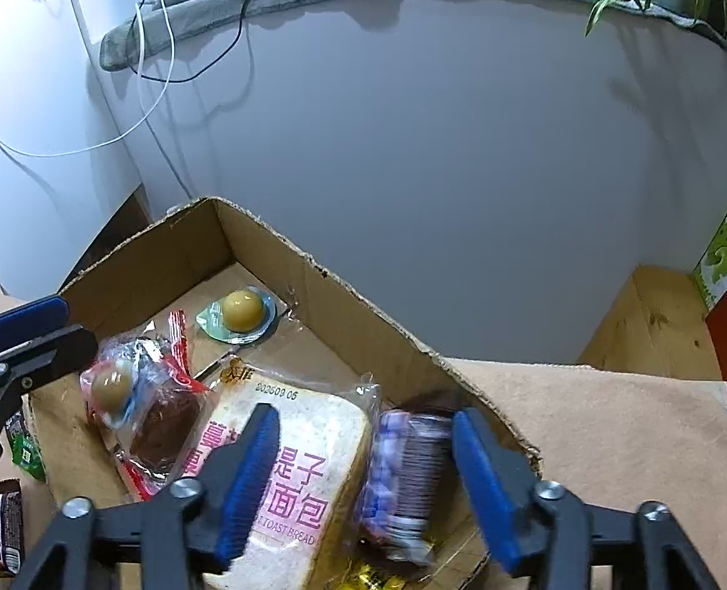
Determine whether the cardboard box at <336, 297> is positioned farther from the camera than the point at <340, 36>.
No
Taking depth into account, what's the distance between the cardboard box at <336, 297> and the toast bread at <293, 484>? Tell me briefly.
approx 9.1 cm
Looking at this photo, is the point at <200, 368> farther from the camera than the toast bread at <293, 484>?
Yes
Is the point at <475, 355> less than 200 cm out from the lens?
Yes
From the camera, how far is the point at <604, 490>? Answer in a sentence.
That's 15.7 cm.
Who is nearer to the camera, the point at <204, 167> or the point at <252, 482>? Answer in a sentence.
The point at <252, 482> is closer to the camera.
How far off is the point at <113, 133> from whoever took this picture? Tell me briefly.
Roughly 56.7 cm.
